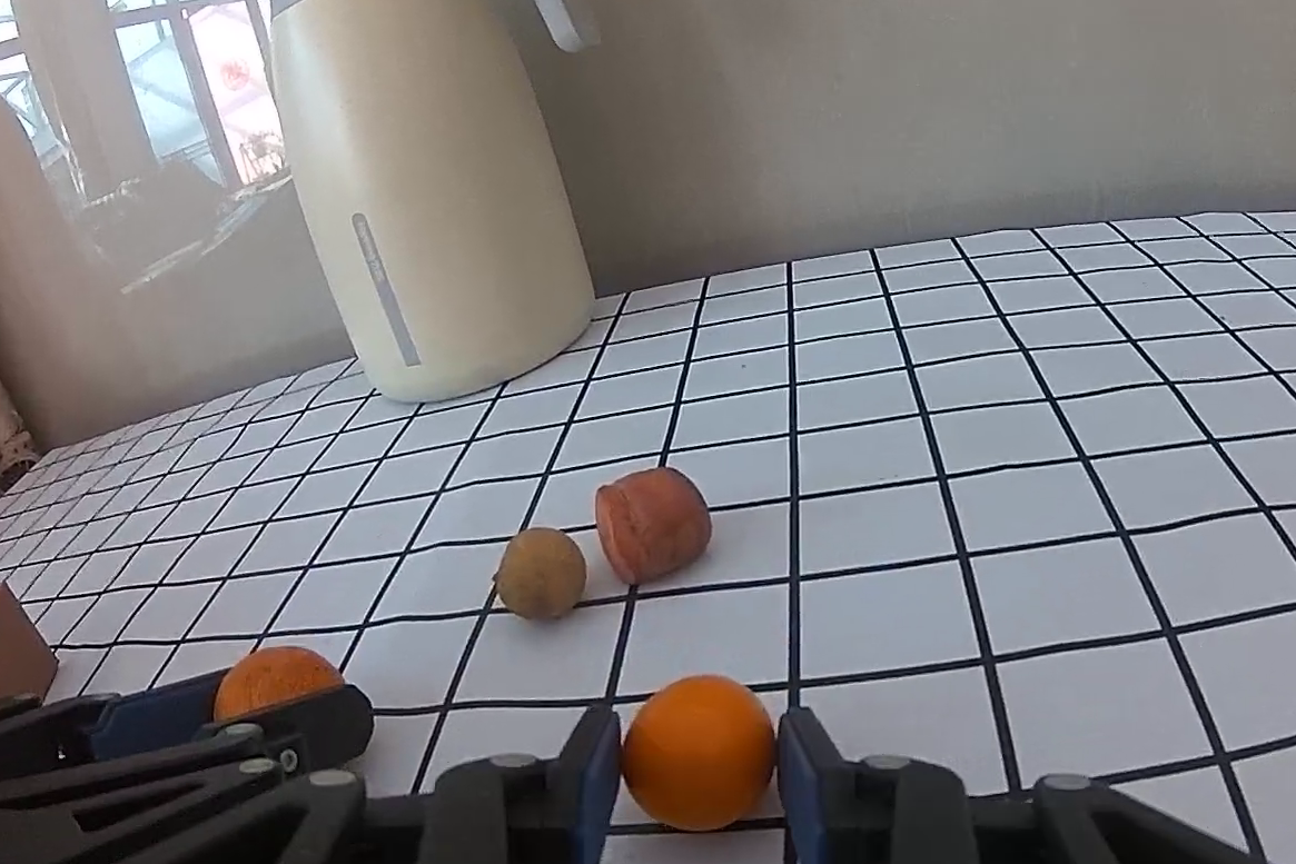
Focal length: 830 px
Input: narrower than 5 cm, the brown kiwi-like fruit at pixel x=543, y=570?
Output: yes
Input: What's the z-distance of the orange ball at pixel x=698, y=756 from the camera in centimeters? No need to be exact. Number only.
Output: 13
